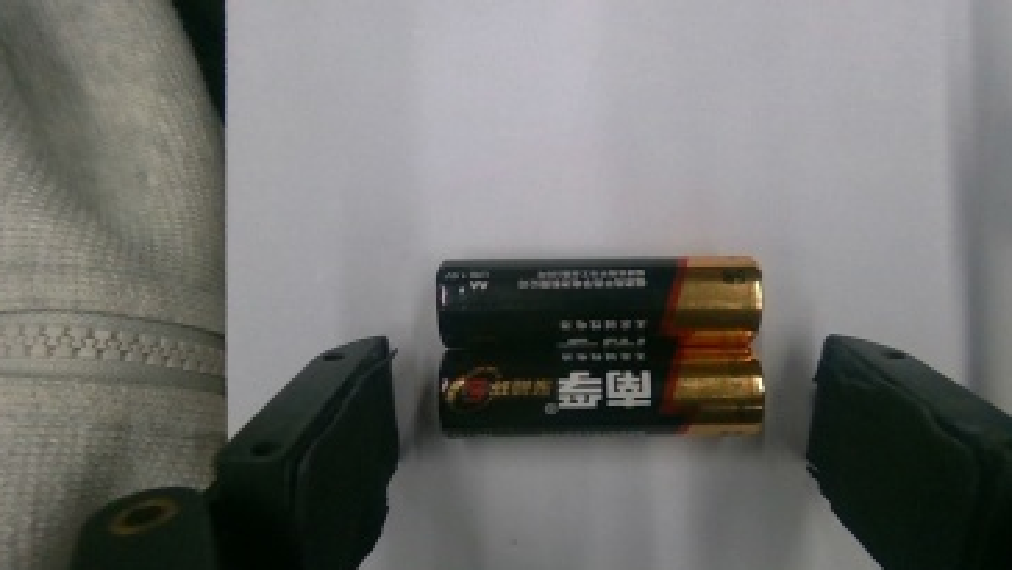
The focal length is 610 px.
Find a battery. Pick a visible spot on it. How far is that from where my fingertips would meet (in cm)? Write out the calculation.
Where the fingertips would meet: at (597, 369), depth ≈ 11.2 cm
Battery: at (626, 298), depth ≈ 9.1 cm
Ahead = object depth − fingertip depth = 9.1 − 11.2 = -2.1 cm
Right of the fingertips ≈ 0.3 cm
Down from the fingertips ≈ -1.2 cm
Distance = √(ahead² + right² + down²) = √((-2.1)² + 0.3² + (-1.2)²) = 2.4 cm
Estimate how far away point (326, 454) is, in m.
0.066
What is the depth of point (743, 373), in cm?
9.2
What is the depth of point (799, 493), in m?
0.104
